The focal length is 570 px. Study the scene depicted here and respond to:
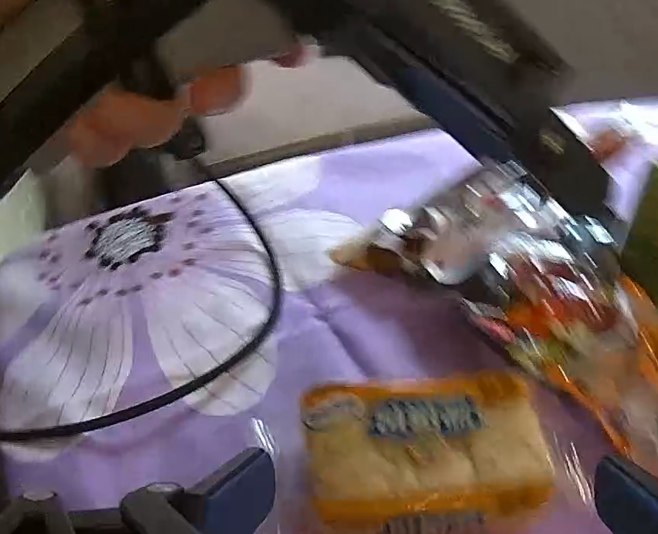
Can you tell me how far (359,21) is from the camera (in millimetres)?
141

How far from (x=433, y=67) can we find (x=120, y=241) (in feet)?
0.700

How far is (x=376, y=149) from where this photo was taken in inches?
14.63

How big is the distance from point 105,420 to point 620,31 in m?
0.727

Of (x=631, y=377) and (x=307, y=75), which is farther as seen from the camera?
(x=307, y=75)

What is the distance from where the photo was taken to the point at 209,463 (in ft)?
0.631

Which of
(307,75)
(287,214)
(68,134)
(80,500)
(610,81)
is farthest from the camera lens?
(307,75)

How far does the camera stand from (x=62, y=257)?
291mm

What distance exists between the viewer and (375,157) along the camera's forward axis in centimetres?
36.2

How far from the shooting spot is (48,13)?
134 mm

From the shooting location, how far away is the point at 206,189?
13.25 inches

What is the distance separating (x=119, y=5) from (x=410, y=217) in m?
0.174

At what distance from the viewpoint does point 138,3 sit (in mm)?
137

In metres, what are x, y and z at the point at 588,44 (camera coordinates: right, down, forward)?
(0.351, -0.325, 0.705)

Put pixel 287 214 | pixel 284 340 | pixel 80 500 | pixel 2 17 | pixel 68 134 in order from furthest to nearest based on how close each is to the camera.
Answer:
pixel 287 214, pixel 284 340, pixel 80 500, pixel 68 134, pixel 2 17

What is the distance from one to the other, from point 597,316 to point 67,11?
21.9 centimetres

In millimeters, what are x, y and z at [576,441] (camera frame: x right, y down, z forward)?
(91, 64, 190)

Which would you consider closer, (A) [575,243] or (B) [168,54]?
(B) [168,54]

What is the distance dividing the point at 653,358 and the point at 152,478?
19.3 cm

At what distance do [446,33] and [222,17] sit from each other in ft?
0.218

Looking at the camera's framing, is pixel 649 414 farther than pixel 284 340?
No

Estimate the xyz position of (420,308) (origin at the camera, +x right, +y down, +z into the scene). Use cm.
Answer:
(4.0, 1.8, 24.9)

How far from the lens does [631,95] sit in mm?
705
